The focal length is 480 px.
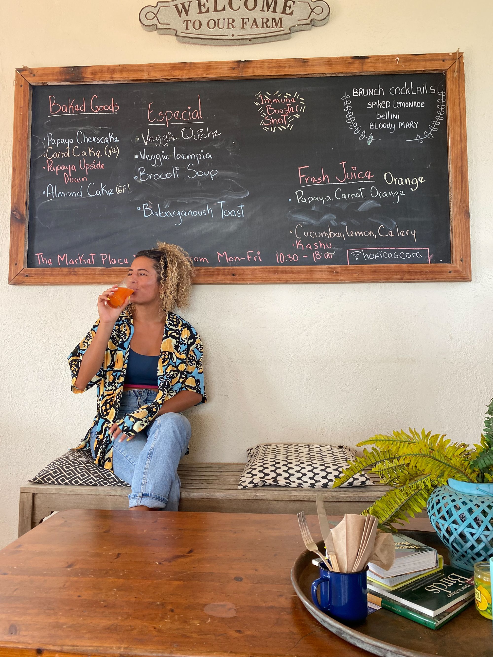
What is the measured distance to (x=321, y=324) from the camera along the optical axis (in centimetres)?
234

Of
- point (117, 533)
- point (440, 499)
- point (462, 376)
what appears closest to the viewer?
point (440, 499)

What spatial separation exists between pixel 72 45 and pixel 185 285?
4.53ft

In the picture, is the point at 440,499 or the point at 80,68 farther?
the point at 80,68

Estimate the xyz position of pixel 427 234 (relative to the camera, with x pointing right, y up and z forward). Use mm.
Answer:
(857, 447, 2285)

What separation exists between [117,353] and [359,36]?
1.91 metres

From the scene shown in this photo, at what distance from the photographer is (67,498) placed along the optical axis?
185cm

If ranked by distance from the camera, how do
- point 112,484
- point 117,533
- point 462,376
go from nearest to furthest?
point 117,533 → point 112,484 → point 462,376

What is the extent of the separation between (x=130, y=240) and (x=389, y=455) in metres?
1.76

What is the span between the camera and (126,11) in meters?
2.43

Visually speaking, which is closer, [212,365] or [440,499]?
[440,499]

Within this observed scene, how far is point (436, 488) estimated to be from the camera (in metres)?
0.99

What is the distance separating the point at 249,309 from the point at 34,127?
144 cm

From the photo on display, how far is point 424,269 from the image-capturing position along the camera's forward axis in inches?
89.1

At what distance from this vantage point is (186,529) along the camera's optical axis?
1203 millimetres

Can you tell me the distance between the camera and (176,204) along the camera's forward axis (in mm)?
2379

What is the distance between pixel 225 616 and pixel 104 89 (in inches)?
96.1

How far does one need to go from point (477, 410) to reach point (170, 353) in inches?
57.6

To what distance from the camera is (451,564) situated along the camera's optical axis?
99 cm

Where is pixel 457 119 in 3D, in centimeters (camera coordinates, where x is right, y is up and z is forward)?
(100, 99, 228)

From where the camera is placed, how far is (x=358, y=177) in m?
2.32

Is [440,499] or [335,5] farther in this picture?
[335,5]

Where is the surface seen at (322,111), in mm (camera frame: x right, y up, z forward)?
(371, 1054, 2346)
